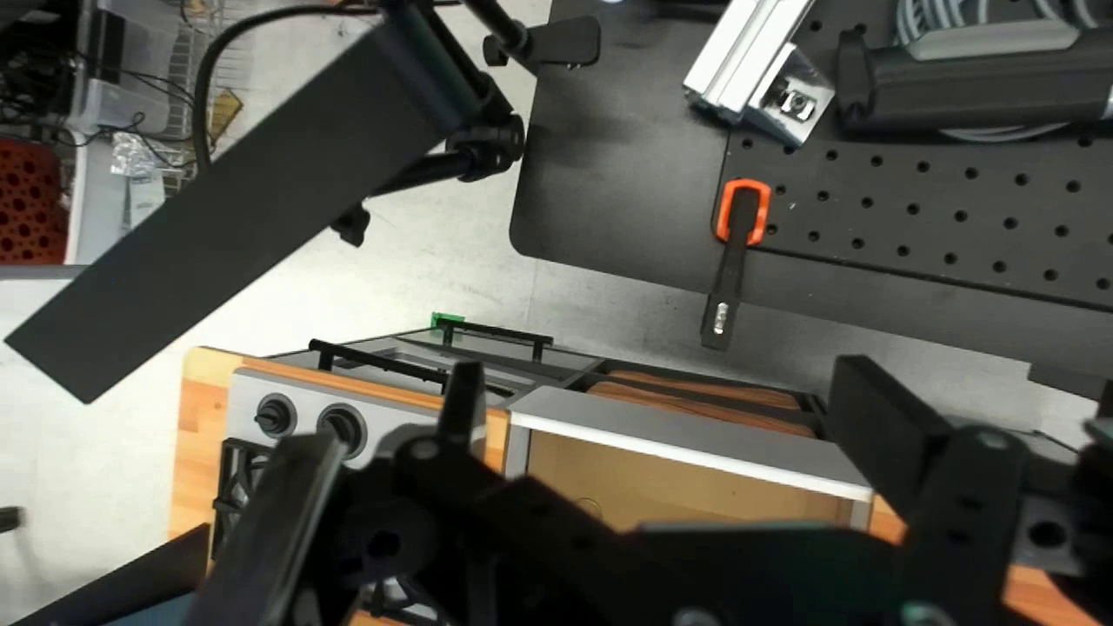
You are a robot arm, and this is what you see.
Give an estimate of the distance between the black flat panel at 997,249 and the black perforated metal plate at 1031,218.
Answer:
24 mm
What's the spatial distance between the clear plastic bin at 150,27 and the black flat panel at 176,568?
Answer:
1034 mm
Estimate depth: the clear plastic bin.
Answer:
1214 mm
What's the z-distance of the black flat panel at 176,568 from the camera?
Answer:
705 mm
